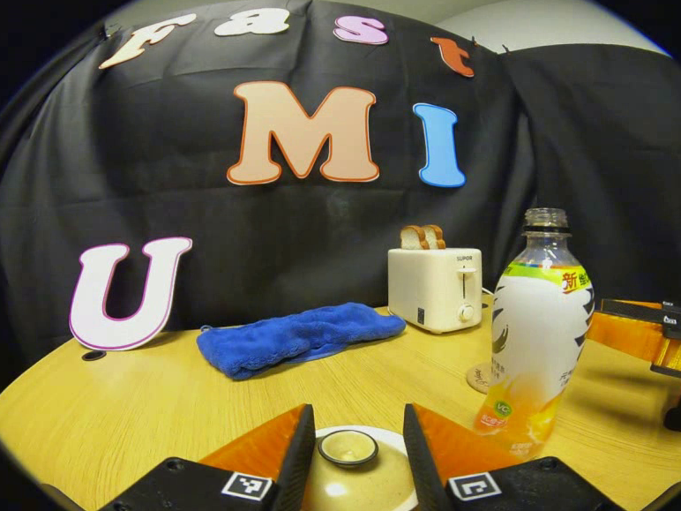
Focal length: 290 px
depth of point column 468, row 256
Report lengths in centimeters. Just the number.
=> 43.8
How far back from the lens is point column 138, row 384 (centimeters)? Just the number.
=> 26.3
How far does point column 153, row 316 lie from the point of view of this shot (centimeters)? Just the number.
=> 44.1
